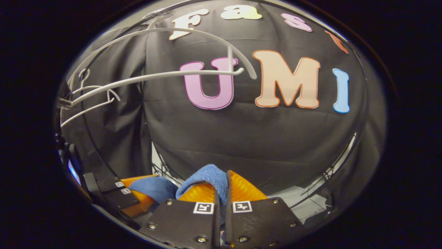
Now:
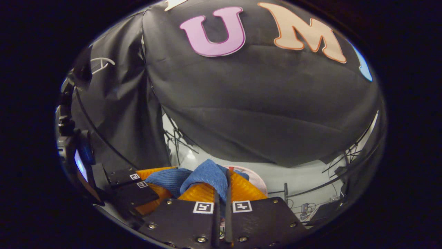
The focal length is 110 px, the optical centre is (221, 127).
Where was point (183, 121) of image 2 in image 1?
[171, 158]
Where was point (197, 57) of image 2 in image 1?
[190, 105]
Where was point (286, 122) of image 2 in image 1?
[261, 162]
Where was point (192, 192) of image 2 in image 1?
on the gripper
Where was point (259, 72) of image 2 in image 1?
[240, 125]
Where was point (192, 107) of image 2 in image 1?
[182, 148]
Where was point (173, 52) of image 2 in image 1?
[170, 97]
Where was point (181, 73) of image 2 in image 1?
[175, 118]
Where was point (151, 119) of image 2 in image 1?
[143, 153]
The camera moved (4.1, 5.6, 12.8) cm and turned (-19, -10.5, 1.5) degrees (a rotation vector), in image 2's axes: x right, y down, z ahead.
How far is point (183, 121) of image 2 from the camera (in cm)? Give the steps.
In image 1: (171, 158)
Lens distortion: too large to triangulate
Depth by eye ≈ 76.9 cm
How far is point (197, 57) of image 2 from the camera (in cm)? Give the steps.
In image 1: (190, 105)
Lens distortion: too large to triangulate
Depth by eye ≈ 39.6 cm
